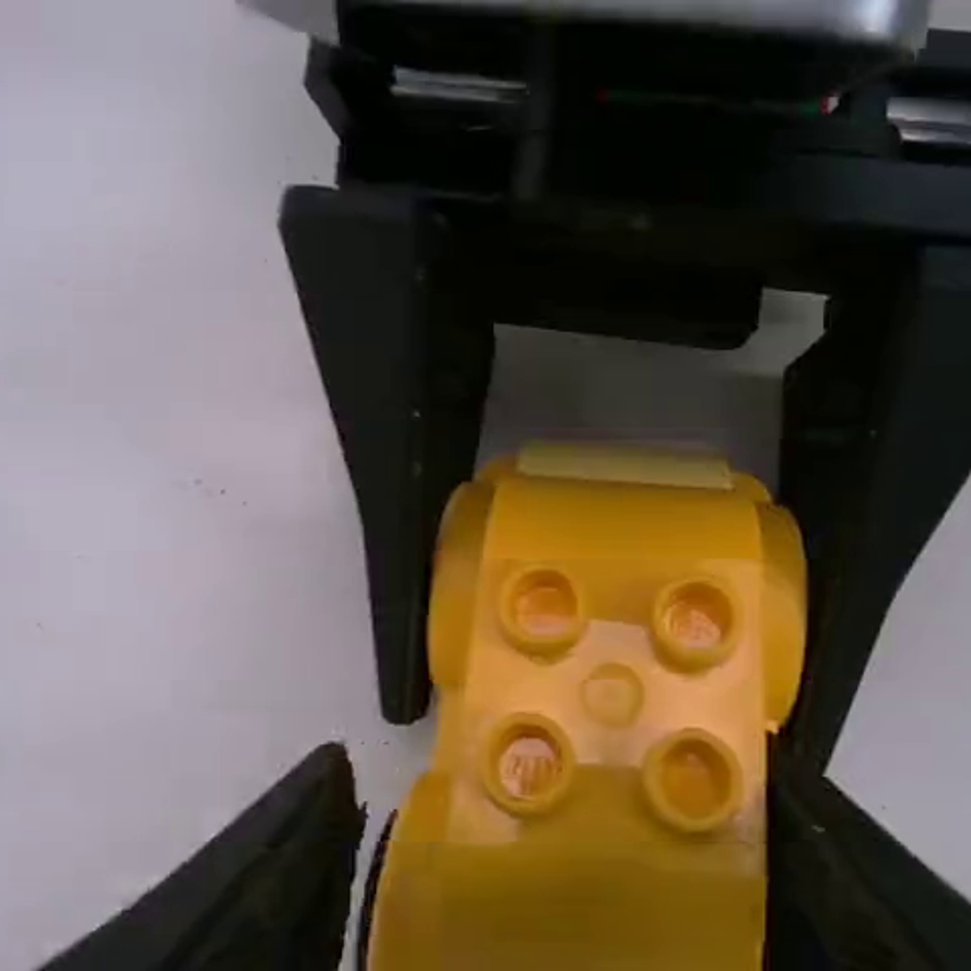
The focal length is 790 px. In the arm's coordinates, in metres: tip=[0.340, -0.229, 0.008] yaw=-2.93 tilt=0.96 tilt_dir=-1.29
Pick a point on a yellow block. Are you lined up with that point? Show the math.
Yellow block: pixel (618, 626)
Where the gripper would land if it went straight down: (547, 779)
Offset right in the picture: about 0.010 m
Offset up in the picture: about 0.014 m
Picture right, in the arm's axes = (cos(yaw), sin(yaw)) = (cos(-2.93), sin(-2.93)) = (-0.978, -0.210)
Picture up, in the arm's axes = (-sin(yaw), cos(yaw)) = (0.210, -0.978)
Move = offset right * picture right + offset up * picture up = 0.010 * (-0.978, -0.210) + 0.014 * (0.210, -0.978) = (-0.007, -0.016) m
Goal = tip + move = (0.340, -0.229) + (-0.007, -0.016) = (0.333, -0.245) m
Length of the move = sqrt((-0.007)^2 + (-0.016)^2) = 0.017 m
Lined up (within 0.02 m)? 0.017 < 0.02, so yes
